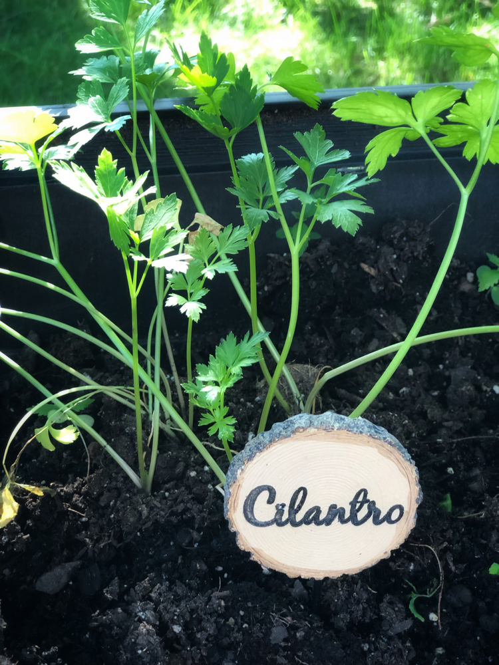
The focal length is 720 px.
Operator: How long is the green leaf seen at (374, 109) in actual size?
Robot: About 3 cm.
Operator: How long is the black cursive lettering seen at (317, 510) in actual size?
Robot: About 6 cm.
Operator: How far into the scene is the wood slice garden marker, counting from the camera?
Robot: About 28 cm.
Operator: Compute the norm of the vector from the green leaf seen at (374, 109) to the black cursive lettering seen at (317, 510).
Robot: About 16 cm.
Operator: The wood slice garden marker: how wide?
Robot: About 8 cm.
